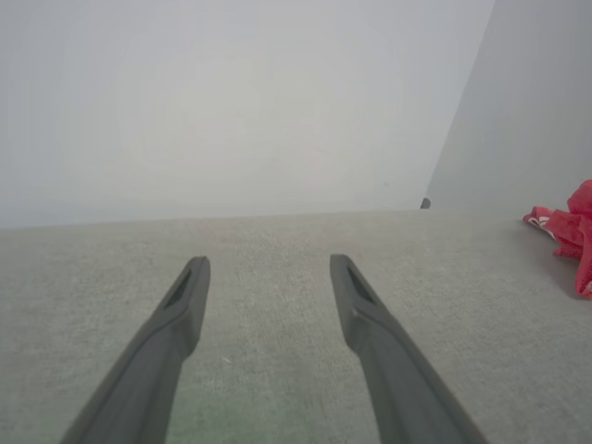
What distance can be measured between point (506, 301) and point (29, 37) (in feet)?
1.700

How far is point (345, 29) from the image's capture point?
0.411 meters

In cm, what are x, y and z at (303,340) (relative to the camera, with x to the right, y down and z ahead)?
(0.4, 6.7, 17.6)

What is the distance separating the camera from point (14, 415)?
0.121 metres

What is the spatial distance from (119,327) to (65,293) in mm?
54

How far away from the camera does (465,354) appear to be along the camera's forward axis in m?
0.182

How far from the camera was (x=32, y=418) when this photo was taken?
122mm

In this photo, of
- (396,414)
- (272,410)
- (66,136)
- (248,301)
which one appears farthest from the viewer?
(66,136)

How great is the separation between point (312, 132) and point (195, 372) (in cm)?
39.8

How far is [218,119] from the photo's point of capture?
418 millimetres

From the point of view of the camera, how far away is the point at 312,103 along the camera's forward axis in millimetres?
452

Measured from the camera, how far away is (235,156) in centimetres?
45.3

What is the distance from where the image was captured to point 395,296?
218 mm

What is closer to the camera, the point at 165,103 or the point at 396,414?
the point at 396,414

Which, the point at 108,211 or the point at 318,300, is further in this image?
the point at 108,211

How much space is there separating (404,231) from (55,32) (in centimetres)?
43.1

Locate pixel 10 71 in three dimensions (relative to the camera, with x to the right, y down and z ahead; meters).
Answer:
(-0.323, -0.171, 0.307)

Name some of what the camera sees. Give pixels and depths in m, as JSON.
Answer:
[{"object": "pale wall", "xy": [158, 111], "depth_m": 0.386}]
